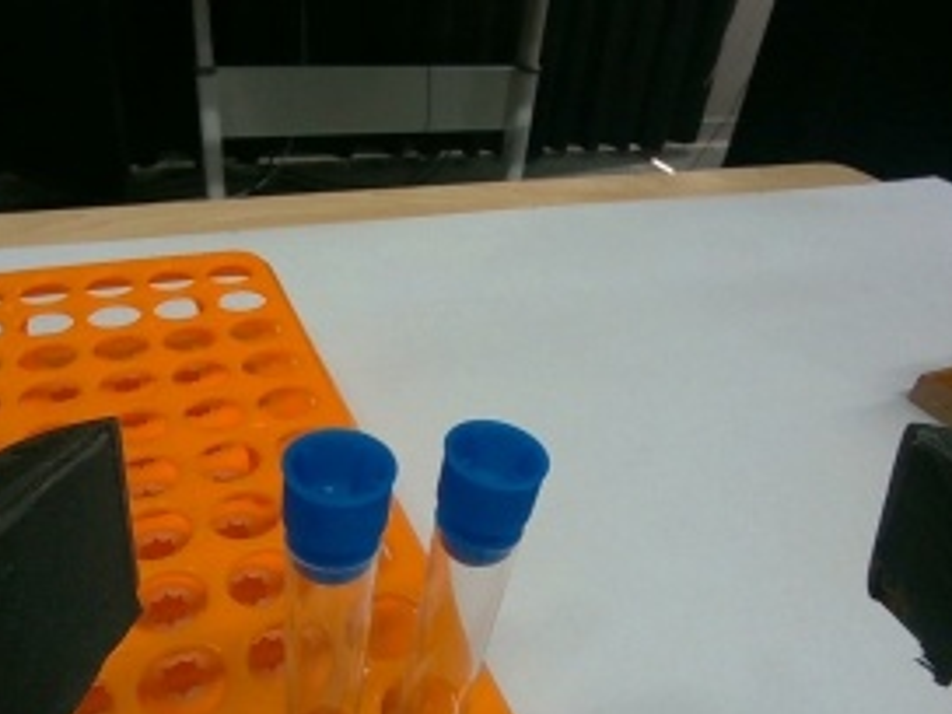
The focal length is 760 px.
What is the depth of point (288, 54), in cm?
182.8
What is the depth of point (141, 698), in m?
0.154
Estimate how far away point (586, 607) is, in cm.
24.4
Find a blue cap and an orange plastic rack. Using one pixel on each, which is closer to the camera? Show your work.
Blue cap: pixel (341, 467), depth ≈ 10.8 cm
Orange plastic rack: pixel (155, 341), depth ≈ 25.6 cm
Compare the depths: 10.8 < 25.6
Closer: blue cap
